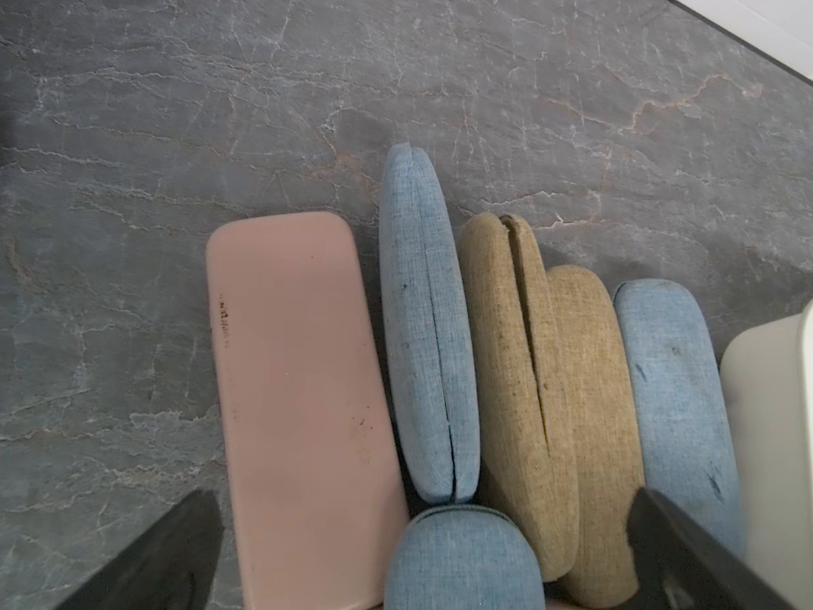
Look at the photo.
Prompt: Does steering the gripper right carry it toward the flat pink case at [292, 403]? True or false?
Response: False.

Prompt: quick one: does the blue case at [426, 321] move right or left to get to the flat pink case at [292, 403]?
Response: Left.

